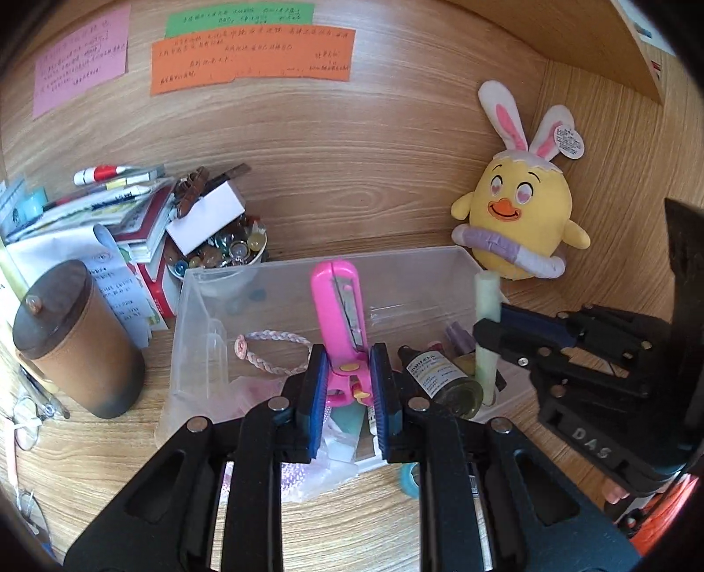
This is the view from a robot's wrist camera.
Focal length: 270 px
Q: Which has more distance from the camera: the yellow chick plush at [519, 224] or the small brown bottle at [440, 378]?
A. the small brown bottle B. the yellow chick plush
A: B
Q: Estimate the distance between the camera and the spot at [304, 199].
A. 7 inches B. 23 inches C. 12 inches D. 42 inches
A: C
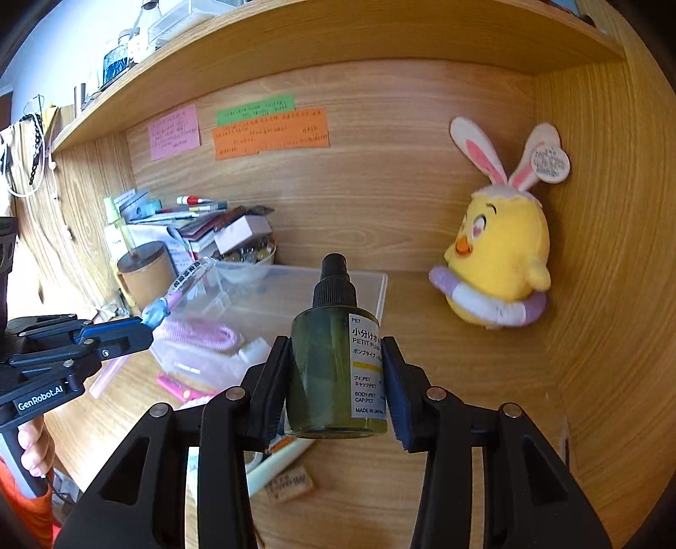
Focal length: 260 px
Q: Which has more distance from the camera: the pen at [181, 286] or the spot at [204, 359]?
A. the pen at [181, 286] B. the spot at [204, 359]
A: B
Q: Estimate the distance between the camera and the spot at [331, 292].
A. 2 inches B. 3 inches C. 5 inches
A: C
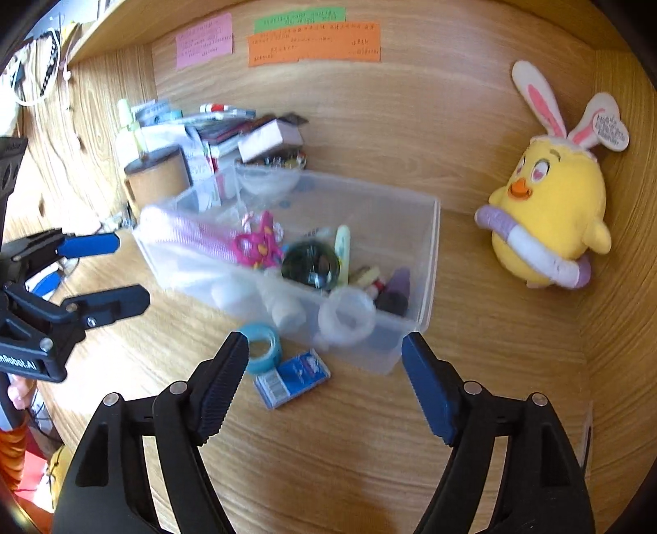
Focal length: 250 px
Q: Which has more distance from the camera: the brown lidded mug at [158, 176] or the blue tape roll at [263, 347]?
A. the blue tape roll B. the brown lidded mug
A: B
Q: Estimate the distance between the camera and the dark green bottle at [310, 263].
A. 4 inches B. 7 inches
A: B
